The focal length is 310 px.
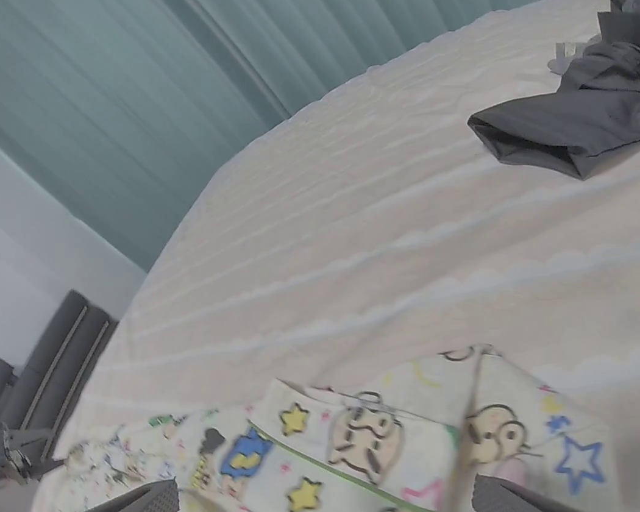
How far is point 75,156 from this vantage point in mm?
1668

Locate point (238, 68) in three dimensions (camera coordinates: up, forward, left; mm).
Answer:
(858, 1344, 356)

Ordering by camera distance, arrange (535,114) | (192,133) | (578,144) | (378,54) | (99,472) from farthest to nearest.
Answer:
1. (192,133)
2. (378,54)
3. (99,472)
4. (535,114)
5. (578,144)

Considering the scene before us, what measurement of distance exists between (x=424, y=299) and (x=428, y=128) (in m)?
0.31

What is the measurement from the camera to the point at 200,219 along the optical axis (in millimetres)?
918

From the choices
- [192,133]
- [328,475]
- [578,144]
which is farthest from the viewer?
[192,133]

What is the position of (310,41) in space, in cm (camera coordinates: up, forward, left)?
(89.9, 122.7, 3.7)

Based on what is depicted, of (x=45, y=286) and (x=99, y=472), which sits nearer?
(x=99, y=472)

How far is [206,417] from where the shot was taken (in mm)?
256

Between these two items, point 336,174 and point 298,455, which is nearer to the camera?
point 298,455

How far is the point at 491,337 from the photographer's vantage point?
6.80 inches

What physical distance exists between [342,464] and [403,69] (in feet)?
2.97

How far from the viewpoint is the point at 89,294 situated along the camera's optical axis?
1.88 metres

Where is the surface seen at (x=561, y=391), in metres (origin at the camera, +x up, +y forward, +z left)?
(-0.063, 0.126, -0.125)

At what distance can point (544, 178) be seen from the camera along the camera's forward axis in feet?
0.77

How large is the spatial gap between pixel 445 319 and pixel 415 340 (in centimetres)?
2.5

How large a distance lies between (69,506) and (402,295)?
527 millimetres

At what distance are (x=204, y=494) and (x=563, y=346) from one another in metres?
0.27

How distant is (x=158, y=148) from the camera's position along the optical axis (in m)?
1.66

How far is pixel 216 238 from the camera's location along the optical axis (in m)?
0.67

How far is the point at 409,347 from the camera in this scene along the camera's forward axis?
204 mm

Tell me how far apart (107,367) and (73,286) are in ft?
5.52

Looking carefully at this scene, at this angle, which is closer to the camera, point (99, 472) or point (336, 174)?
point (99, 472)
